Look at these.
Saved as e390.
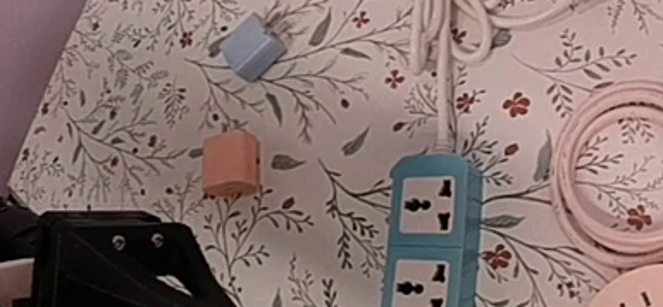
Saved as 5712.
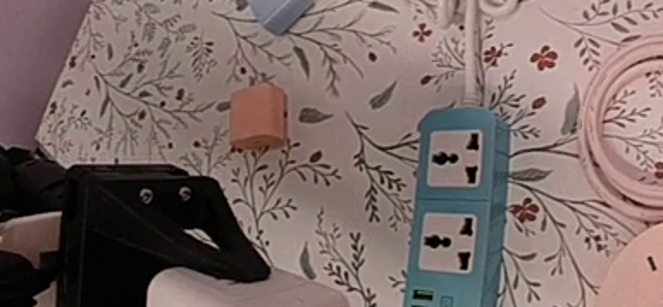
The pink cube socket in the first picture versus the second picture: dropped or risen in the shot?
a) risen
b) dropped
b) dropped
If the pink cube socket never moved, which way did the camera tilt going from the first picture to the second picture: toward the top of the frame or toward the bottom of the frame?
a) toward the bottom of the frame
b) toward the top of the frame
a) toward the bottom of the frame
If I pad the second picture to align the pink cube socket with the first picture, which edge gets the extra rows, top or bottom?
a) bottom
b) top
b) top
